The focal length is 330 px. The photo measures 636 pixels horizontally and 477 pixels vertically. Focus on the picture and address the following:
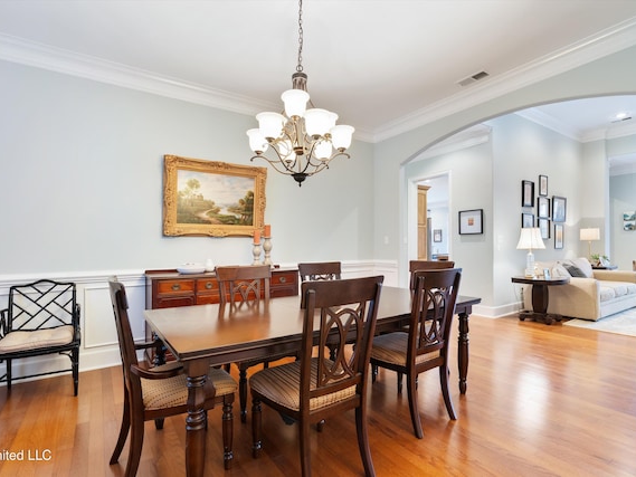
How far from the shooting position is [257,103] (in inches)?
152

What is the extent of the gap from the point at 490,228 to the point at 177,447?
15.9 ft

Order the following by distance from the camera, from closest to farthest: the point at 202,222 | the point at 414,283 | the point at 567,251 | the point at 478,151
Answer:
the point at 414,283 → the point at 202,222 → the point at 478,151 → the point at 567,251

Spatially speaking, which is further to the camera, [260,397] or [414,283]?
[414,283]

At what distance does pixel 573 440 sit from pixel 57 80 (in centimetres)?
466

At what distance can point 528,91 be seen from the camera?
3.24 meters

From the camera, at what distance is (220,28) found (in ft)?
8.42

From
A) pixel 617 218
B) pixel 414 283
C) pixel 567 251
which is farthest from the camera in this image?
pixel 617 218

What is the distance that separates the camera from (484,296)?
5.13 meters

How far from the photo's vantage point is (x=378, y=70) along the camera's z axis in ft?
10.6

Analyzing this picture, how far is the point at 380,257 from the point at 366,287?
3439 mm

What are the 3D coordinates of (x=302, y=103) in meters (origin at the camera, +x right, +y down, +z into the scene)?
(-0.10, -0.87, 2.13)

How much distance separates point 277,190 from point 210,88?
1.33m

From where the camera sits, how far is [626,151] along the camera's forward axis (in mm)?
6491

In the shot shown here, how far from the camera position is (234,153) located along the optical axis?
12.4 feet

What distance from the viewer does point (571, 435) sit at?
6.57 ft

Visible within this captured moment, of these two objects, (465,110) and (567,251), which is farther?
(567,251)

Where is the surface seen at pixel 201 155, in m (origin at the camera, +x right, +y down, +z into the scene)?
(-1.26, -0.89, 3.57)

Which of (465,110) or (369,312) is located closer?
(369,312)

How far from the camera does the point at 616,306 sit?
16.7 feet

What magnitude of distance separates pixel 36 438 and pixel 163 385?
1042 mm

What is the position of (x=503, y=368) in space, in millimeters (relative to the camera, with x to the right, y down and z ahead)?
(1677, 1174, 3049)

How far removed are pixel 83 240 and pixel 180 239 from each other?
2.76 ft
